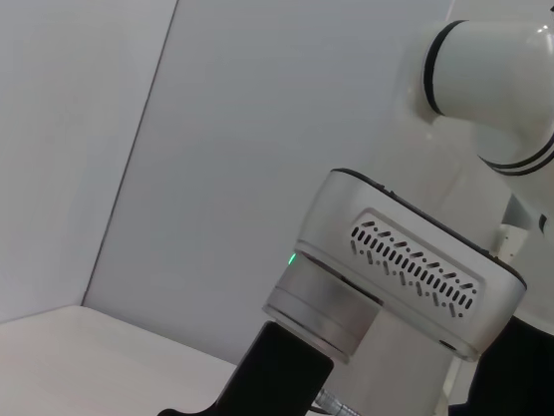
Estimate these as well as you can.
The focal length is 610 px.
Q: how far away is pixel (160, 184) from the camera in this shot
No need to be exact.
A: Around 98 centimetres.
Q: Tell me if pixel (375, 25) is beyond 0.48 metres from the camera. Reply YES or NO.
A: YES.
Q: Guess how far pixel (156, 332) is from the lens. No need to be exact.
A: 96 centimetres, roughly.
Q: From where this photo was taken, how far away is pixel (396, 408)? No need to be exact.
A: About 197 centimetres.
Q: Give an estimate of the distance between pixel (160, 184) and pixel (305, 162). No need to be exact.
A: I get 24 centimetres.
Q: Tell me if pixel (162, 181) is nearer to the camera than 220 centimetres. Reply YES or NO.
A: YES.
